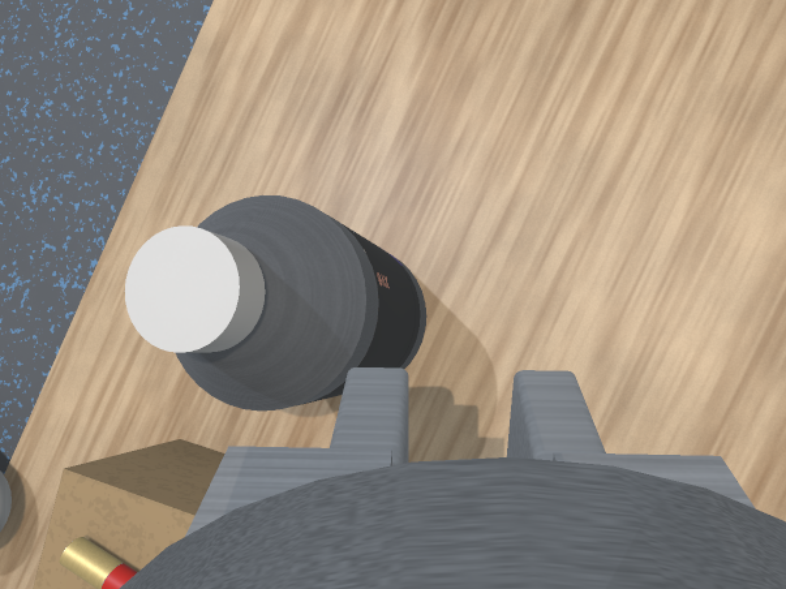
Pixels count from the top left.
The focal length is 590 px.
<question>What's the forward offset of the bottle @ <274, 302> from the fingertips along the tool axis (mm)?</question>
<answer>Around 50 mm forward.</answer>
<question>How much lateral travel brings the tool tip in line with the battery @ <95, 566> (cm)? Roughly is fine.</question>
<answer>Around 12 cm left.</answer>
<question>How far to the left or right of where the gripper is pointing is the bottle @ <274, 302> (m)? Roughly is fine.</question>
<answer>Roughly 0.05 m left.</answer>
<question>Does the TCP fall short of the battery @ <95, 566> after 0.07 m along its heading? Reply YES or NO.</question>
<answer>NO</answer>
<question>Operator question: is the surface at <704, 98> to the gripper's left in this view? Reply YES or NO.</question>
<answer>NO</answer>
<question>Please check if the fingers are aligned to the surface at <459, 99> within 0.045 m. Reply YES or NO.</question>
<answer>YES</answer>
